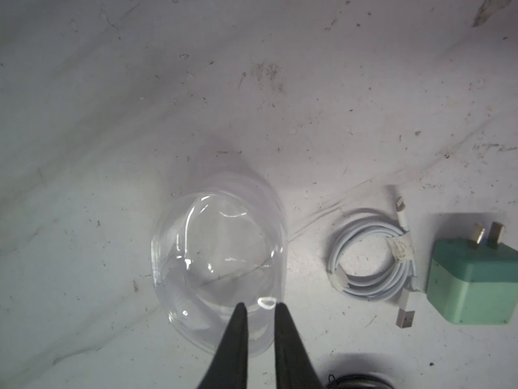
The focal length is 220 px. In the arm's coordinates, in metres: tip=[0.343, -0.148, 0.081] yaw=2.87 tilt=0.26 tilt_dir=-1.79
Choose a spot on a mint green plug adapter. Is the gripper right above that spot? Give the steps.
Mint green plug adapter: at (478, 273)
Where the gripper would land: (265, 252)
Error right in the picture ≈ 0.125 m
Error up in the picture ≈ -0.002 m
Picture right, in the arm's axes = (cos(yaw), sin(yaw)) = (cos(2.87), sin(2.87)) = (-0.963, 0.268)
Picture up, in the arm's axes = (-sin(yaw), cos(yaw)) = (-0.268, -0.963)
Move = error right × picture right + error up × picture up = 0.125 × (-0.963, 0.268) + (-0.002) × (-0.268, -0.963) = (-0.120, 0.035) m
Target = tip + move = (0.343, -0.148) + (-0.120, 0.035) = (0.223, -0.113) m
Distance to move = √((-0.120)² + 0.035²) = 0.125 m
Lined up (within 0.02 m)? 0.125 ≥ 0.02, so no
